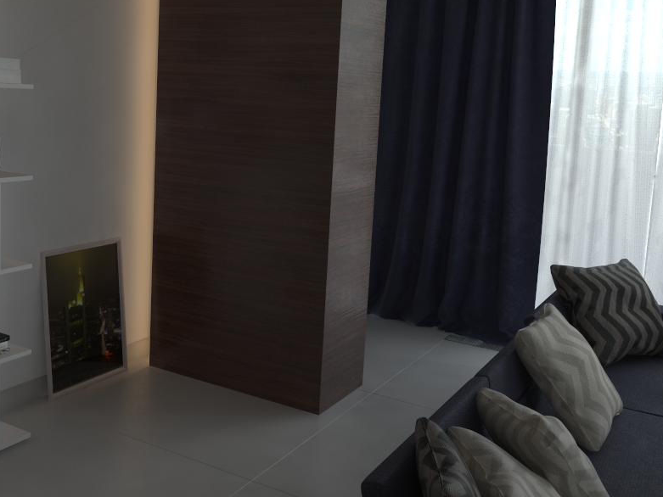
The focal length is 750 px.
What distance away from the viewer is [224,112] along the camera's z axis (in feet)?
11.7

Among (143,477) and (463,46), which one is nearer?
(143,477)

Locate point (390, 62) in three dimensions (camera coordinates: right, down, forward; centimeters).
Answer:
(39, -122, 483)

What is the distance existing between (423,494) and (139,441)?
1.77 m

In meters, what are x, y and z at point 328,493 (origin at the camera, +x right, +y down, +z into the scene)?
(-0.01, 0.91, 2.90)

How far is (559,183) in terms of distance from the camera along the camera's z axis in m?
4.57

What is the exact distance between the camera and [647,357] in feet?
12.1

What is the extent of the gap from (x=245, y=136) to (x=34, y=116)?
37.3 inches

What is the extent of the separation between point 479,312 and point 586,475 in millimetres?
2804

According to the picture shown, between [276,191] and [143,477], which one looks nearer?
[143,477]

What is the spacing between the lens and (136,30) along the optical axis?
3.73 metres

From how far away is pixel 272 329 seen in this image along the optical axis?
11.9 ft

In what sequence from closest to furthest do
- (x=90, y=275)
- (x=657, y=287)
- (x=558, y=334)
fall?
(x=558, y=334), (x=90, y=275), (x=657, y=287)

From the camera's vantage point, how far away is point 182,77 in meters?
3.66

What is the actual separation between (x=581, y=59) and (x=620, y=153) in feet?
1.94

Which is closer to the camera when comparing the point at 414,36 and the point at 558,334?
the point at 558,334

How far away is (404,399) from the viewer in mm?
3806

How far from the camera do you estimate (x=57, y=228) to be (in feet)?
11.5

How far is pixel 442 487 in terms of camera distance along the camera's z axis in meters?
1.60

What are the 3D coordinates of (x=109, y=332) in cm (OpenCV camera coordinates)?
(-113, 42, 384)

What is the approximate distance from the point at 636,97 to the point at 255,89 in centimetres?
224

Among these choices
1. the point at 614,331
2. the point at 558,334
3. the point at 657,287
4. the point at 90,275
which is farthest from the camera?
the point at 657,287

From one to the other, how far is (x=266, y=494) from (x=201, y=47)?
2.06 meters
